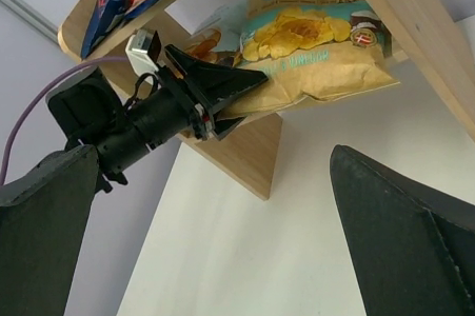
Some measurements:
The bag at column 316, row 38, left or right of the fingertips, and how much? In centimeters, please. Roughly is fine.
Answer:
Right by 12cm.
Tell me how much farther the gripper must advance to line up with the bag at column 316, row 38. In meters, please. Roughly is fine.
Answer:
About 0.27m.
